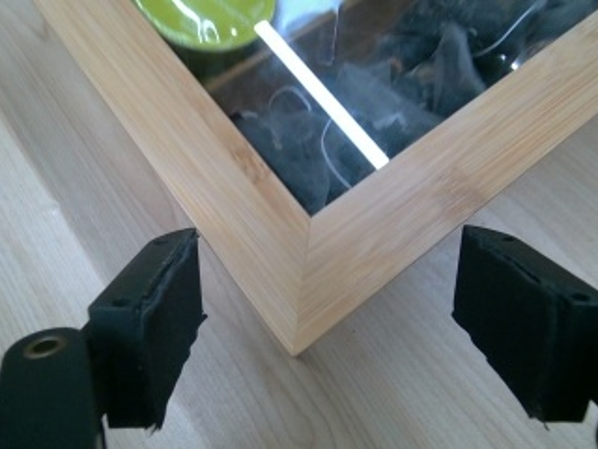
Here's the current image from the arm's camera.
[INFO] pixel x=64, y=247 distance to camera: 0.185 metres
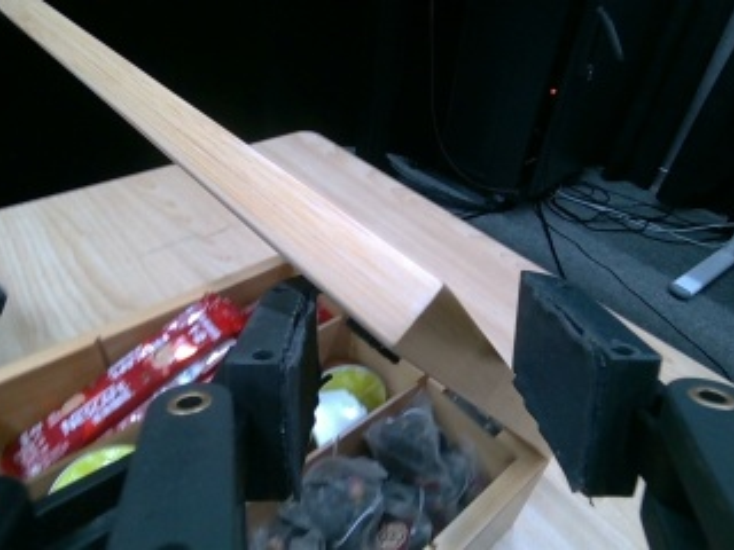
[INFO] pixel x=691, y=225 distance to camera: 1.852 metres
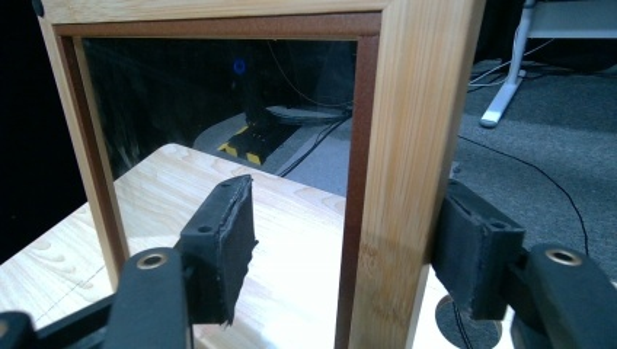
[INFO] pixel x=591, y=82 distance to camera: 1.499 metres
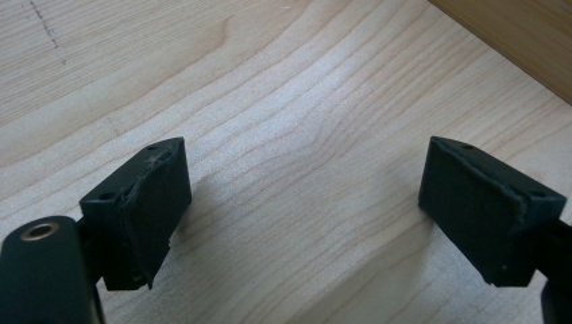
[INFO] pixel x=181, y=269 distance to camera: 0.091 metres
